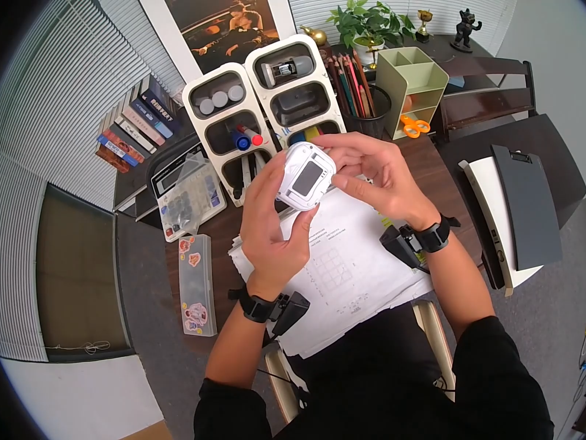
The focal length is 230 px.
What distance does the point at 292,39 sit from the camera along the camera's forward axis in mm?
237

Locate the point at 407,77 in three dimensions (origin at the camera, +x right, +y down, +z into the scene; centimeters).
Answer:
(17.2, -22.4, 26.7)

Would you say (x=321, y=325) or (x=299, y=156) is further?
(x=321, y=325)

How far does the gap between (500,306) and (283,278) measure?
1321mm

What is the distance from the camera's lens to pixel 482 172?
15.22 inches

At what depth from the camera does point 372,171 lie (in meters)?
0.27

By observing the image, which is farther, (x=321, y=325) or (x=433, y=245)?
(x=321, y=325)

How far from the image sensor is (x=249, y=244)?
22.0 centimetres

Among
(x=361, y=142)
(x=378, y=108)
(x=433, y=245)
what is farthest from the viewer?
(x=378, y=108)

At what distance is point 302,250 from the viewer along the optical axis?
0.25 metres

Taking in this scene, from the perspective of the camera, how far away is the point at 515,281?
0.30 m

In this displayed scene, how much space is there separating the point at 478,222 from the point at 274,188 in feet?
1.74

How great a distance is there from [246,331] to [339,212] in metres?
0.23

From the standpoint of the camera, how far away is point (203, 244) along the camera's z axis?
38.9 cm

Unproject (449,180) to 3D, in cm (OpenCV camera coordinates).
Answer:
(28.5, -7.3, 34.0)

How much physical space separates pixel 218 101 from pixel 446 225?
36.3cm

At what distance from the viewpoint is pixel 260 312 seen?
278 mm

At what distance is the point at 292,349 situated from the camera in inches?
12.54

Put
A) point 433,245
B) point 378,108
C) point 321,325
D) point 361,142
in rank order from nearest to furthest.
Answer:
1. point 361,142
2. point 433,245
3. point 321,325
4. point 378,108

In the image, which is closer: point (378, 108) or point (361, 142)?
point (361, 142)

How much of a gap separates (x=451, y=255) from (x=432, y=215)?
6.4 centimetres

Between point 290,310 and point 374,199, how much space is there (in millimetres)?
190

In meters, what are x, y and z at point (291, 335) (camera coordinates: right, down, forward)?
(-0.007, 0.183, 0.326)
